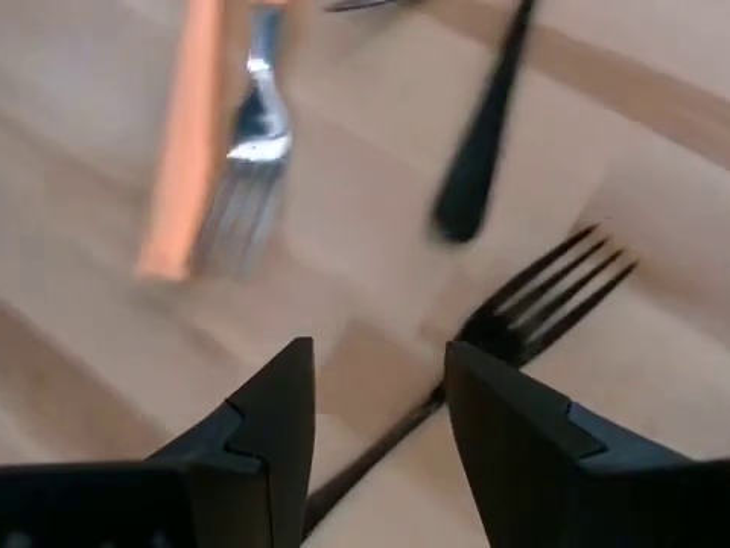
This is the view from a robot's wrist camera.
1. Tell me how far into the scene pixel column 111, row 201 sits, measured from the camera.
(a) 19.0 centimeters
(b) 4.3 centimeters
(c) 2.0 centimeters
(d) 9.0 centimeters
a
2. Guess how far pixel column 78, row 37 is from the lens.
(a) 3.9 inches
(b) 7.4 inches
b
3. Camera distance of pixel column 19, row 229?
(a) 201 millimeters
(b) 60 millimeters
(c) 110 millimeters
a
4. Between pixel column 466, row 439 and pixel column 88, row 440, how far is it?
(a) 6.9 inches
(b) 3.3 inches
a
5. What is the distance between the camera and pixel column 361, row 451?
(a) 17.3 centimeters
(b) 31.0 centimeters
a
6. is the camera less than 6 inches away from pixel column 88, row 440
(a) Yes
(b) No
b
